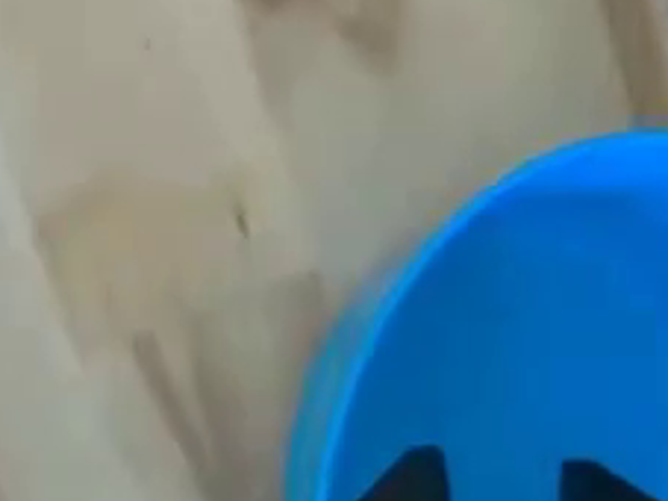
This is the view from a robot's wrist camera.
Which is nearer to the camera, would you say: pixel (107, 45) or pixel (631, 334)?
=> Out of pixel (107, 45) and pixel (631, 334), closest to the camera is pixel (107, 45).
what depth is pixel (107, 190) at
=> The distance from the camera to pixel (107, 190) is 15.8 cm.
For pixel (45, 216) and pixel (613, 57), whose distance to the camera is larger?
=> Of pixel (45, 216) and pixel (613, 57), the one farther from the camera is pixel (613, 57).
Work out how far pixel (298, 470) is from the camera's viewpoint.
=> The distance from the camera to pixel (298, 470) is 16.1 cm.
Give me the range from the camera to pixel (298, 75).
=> Pixel (298, 75) sits 17.2 cm from the camera.
